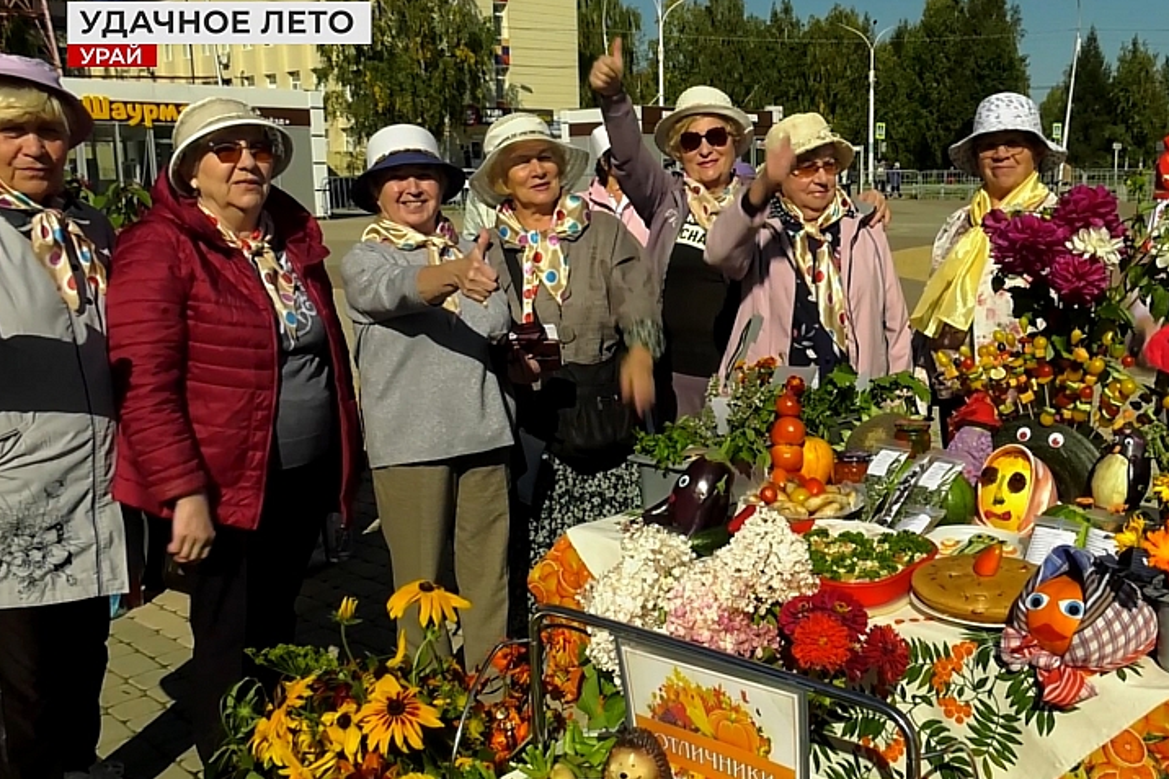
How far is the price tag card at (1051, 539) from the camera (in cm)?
208.4
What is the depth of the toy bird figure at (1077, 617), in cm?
169.2
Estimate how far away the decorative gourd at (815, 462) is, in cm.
255.7
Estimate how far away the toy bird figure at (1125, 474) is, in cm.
220.7
